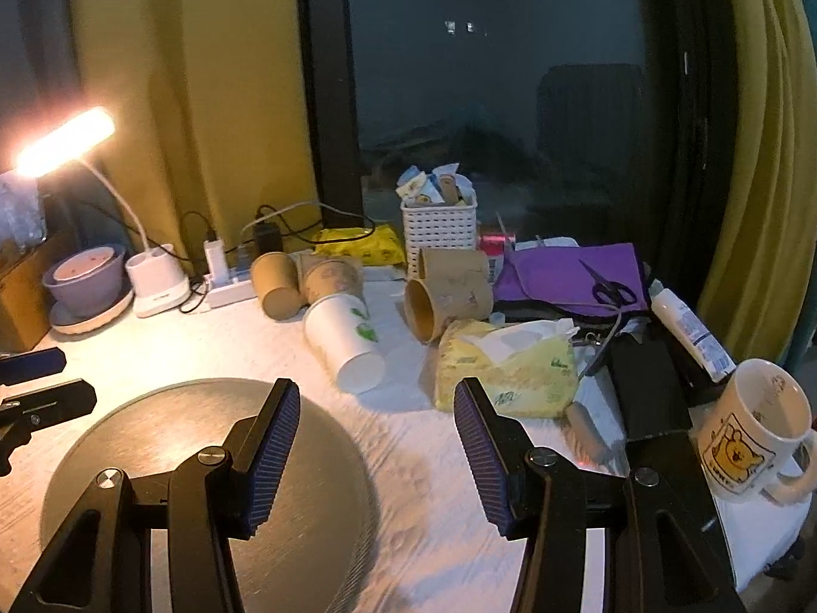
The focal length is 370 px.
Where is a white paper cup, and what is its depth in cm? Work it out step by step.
Pixel: (337, 328)
Endpoints: (325, 296), (361, 392)
Size in the image = √((361 - 325)² + (392 - 296)²) = 103 px
True size ≈ 10.1 cm
Distance from the camera = focal length × true size / size in the image = 370 × 10.1 / 103 = 36.3 cm
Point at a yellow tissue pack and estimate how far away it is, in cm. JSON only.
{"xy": [535, 382], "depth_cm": 26.7}
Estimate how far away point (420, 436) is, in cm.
28.9
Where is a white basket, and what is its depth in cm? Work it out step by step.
Pixel: (429, 226)
Endpoints: (404, 240), (476, 237)
Size in the image = √((476 - 404)² + (240 - 237)²) = 72 px
True size ≈ 9.6 cm
Distance from the camera = focal length × true size / size in the image = 370 × 9.6 / 72 = 49.3 cm
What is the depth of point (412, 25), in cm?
50.1
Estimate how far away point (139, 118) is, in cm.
40.6
